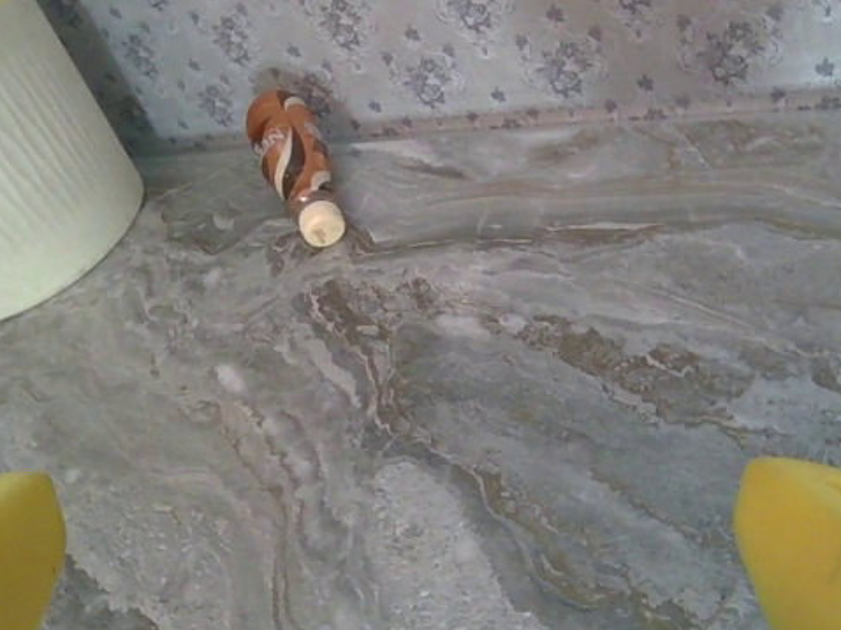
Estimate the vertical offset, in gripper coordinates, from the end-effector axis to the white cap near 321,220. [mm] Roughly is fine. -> Down 128 mm.
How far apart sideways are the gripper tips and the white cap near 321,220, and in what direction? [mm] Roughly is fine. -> Left 50 mm.
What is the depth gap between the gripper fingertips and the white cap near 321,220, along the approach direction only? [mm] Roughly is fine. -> 387 mm.
